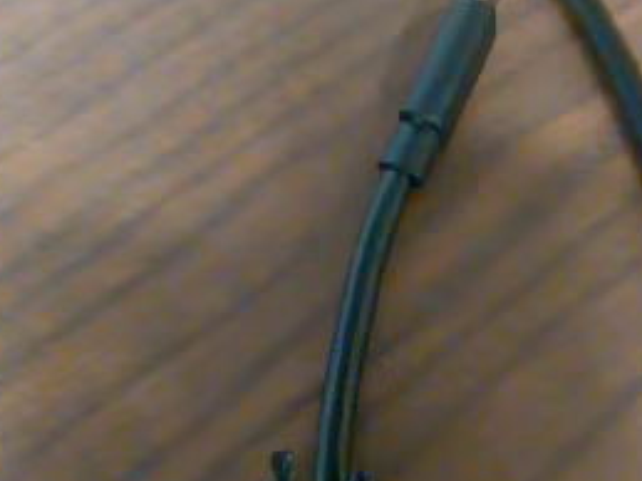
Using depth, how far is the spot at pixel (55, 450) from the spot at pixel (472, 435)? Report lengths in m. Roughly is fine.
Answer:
Best guess: 0.05 m.
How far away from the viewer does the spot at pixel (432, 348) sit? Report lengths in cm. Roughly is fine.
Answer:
Maybe 11 cm.
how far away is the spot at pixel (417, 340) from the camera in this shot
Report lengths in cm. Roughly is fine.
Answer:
Estimated at 11 cm.
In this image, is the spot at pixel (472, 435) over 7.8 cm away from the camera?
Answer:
yes
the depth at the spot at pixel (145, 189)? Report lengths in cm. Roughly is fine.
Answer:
Somewhere near 12 cm.
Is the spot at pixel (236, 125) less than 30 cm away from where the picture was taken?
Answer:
yes
